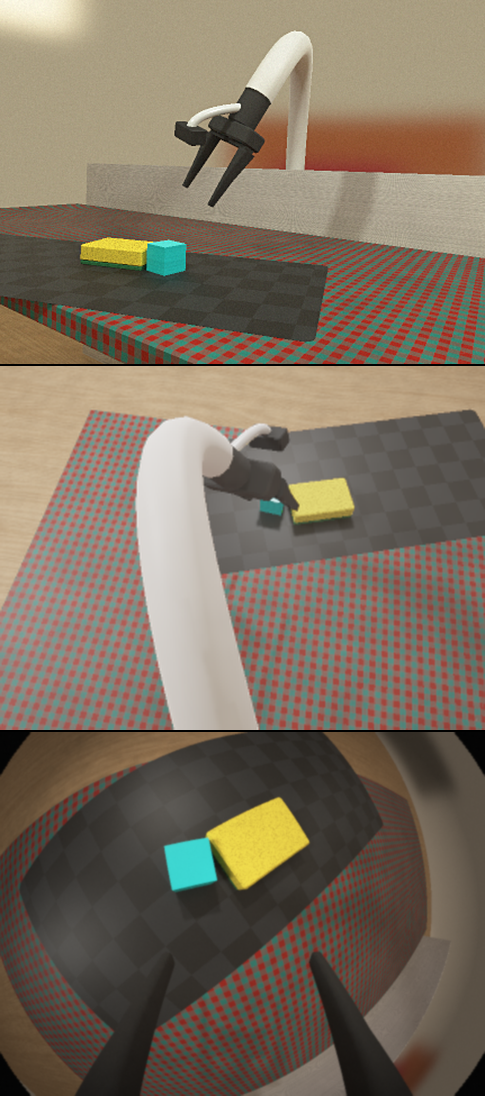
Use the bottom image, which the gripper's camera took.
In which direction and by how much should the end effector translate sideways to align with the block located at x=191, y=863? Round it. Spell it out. Left: four centimetres.
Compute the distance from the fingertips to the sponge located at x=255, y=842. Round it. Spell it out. Thirteen centimetres.
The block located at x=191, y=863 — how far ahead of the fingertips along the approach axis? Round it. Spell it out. Eight centimetres.
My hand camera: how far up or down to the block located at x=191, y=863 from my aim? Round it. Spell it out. Up: three centimetres.
